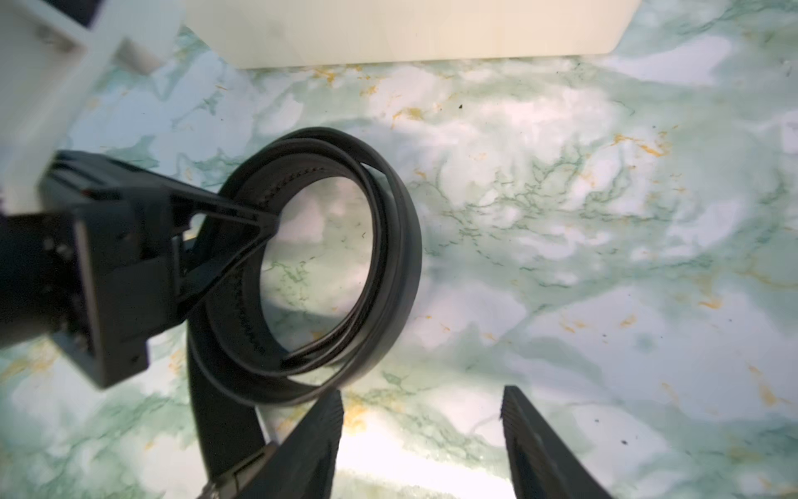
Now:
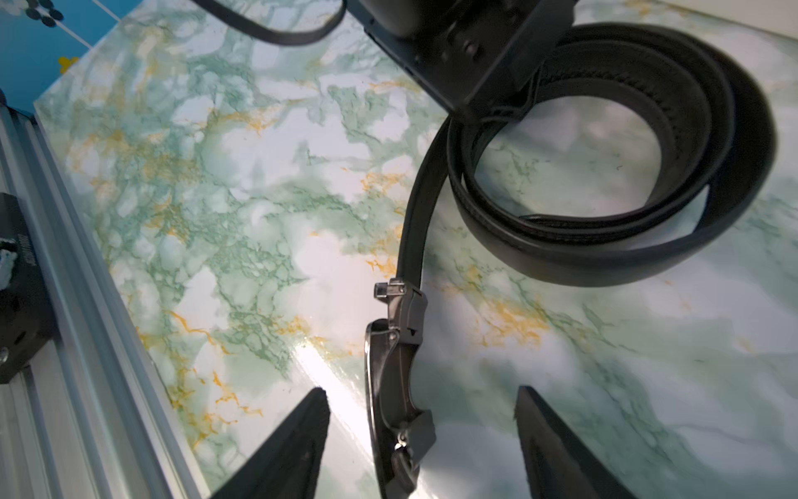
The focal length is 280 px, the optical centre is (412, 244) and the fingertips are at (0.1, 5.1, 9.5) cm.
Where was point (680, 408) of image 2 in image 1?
[470, 414]
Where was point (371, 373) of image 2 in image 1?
out of view
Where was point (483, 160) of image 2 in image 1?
[263, 286]
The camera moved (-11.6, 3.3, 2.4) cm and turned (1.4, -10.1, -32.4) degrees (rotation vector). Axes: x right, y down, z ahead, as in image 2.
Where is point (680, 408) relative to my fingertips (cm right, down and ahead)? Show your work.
Match in image 1: (470, 414)
Lens distortion: small
With the camera's turn undone = (470, 414) rotated by (-1.4, 10.1, 32.4) degrees = (414, 446)
Shift in x = 414 - 680 = -266 px
Pixels from centre = 414 - 412 = 2 px
Depth = (focal length * move right - pixels from centre * move ahead) / shift = (280 * (-11.6) - 2 * 2.4) / (-266) = (-3248 - 4.8) / (-266) = -3252.8 / (-266) = 12.2 cm
Right of the camera ≈ 11.7 cm
Down from the camera ≈ 6.7 cm
From the fingertips = (right, down, depth) - fingertips = (11.7, 6.7, 12.2) - (0.1, 5.1, 9.5) = (11.6, 1.6, 2.7) cm
Between the fingers? no
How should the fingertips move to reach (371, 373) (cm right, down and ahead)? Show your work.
Match in image 1: out of view, so can't triangulate
Depth by eye ≈ 11.7 cm
Right of the camera ≈ -1.7 cm
Down from the camera ≈ 5.0 cm
From the fingertips = (right, down, depth) - fingertips = (-1.7, 5.0, 11.7) - (0.1, 5.1, 9.5) = (-1.8, -0.1, 2.2) cm
Between the fingers? no
